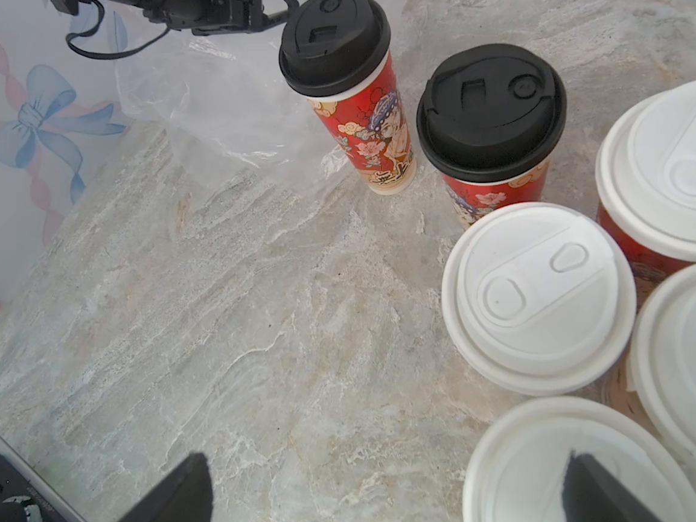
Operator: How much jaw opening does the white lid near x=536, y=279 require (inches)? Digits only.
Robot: 3.5
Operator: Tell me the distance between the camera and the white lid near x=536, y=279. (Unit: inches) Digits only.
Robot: 7.4
